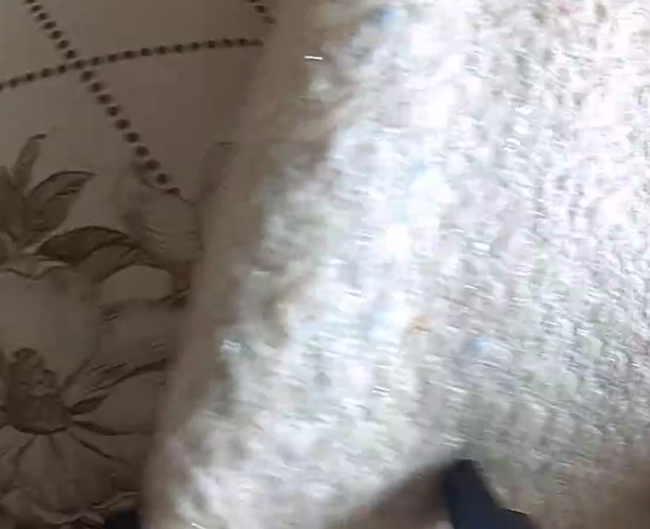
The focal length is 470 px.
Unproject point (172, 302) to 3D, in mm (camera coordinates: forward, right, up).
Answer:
(126, -43, -10)

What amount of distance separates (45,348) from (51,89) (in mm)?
79

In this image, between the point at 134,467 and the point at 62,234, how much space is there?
0.071 meters

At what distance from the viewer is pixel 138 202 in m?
0.127

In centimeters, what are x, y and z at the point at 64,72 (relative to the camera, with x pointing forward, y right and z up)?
(12.4, -8.1, 6.5)

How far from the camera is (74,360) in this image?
4.53 inches

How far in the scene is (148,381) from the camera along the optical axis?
12.1cm

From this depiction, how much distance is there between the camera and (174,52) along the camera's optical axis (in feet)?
0.455

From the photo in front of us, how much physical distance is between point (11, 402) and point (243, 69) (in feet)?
0.409

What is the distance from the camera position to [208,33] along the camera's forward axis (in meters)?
0.142

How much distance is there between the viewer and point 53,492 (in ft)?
0.349

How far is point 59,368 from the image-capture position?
4.47 inches

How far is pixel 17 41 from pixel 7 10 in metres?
0.017

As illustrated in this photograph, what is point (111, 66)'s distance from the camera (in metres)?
0.129

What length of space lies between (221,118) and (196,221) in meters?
0.034

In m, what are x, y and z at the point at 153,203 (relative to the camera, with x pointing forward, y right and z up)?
(0.128, -0.049, 0.019)

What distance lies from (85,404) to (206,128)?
0.089 metres

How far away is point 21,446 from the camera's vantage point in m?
0.106
